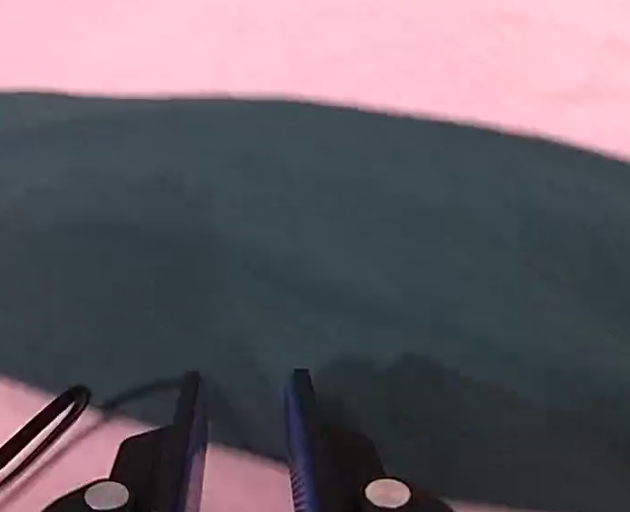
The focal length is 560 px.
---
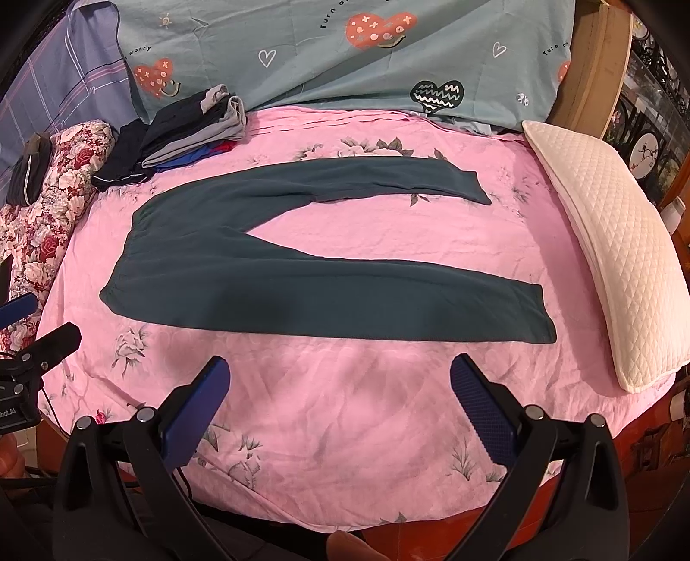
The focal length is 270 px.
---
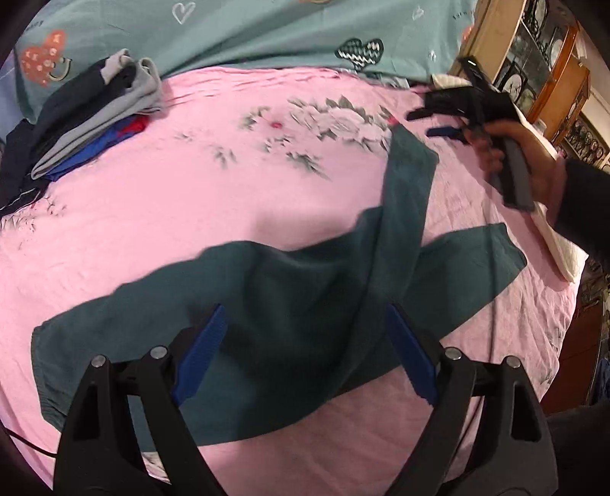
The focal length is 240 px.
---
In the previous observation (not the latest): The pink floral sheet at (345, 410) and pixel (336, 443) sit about 4 cm from each other.
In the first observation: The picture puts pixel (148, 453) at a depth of 9 cm.
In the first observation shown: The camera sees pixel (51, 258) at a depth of 22 cm.
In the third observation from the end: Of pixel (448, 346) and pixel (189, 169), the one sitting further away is pixel (189, 169).
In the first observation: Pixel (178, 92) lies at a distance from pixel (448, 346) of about 17 cm.
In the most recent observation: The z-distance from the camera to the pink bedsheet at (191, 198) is 24 cm.
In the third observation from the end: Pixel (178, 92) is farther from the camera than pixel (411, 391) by 9 cm.
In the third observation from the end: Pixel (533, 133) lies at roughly 18 cm from the camera.
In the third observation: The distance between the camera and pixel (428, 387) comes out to 6 cm.
